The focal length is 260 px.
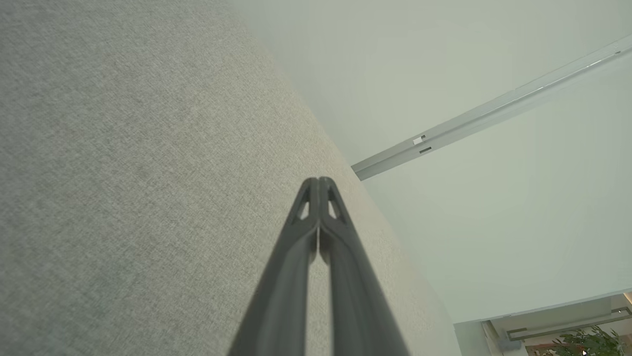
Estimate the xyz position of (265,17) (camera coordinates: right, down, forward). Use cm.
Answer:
(-12.2, -39.3, 62.2)

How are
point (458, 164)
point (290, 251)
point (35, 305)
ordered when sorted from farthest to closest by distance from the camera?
point (458, 164) → point (35, 305) → point (290, 251)

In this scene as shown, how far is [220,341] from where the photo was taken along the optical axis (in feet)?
0.532

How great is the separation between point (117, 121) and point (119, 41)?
7.0 centimetres

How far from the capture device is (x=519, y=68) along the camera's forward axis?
0.606m

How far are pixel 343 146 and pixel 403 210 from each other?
1.088ft

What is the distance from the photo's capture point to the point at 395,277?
431 mm

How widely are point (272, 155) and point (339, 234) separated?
21.3 cm

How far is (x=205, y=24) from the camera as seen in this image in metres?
0.279

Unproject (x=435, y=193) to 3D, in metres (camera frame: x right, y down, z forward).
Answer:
(0.392, 0.051, 0.865)

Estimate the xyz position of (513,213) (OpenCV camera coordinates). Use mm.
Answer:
(650, 117, 861)

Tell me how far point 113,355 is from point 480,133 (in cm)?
84.5

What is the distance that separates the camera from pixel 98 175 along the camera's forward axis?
0.138 meters

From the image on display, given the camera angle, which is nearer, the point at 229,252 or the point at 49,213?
the point at 49,213

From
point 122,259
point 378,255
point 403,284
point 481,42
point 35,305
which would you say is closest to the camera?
point 35,305

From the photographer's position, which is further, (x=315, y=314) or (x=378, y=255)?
(x=378, y=255)

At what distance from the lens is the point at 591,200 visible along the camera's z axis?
0.786 m

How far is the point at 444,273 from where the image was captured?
3.541ft

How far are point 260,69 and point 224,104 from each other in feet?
0.396

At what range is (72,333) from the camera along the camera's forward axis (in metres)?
0.110

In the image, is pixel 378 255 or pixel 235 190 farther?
pixel 378 255

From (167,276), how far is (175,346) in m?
0.038

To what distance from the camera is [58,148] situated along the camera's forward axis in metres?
0.126
